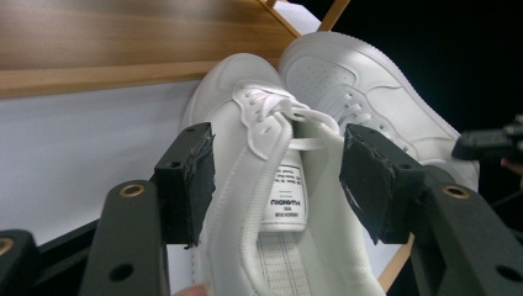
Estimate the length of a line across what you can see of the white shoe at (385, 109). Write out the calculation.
True size ≈ 24.8 cm
Endpoints: (293, 42), (477, 176)
Apparent size = √((477 − 293)² + (176 − 42)²) = 228 px
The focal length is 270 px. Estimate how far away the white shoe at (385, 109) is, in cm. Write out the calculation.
Depth = focal length × true size / apparent size = 270 × 24.8 / 228 = 29.4 cm
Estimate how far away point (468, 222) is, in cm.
6.1
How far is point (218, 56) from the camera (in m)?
0.353
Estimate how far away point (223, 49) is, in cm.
36.8
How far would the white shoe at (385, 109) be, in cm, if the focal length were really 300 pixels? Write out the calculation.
Depth = focal length × true size / apparent size = 300 × 24.8 / 228 = 32.6 cm
